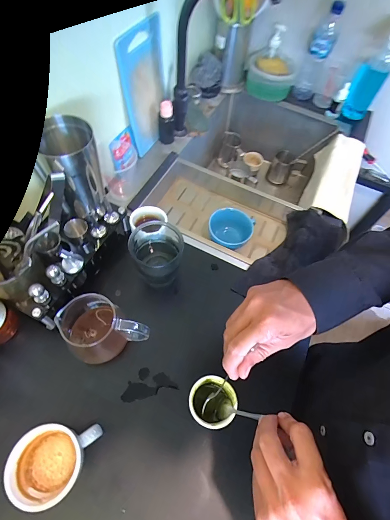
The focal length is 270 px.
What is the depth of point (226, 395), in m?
0.38
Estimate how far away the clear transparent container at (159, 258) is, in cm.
49.6
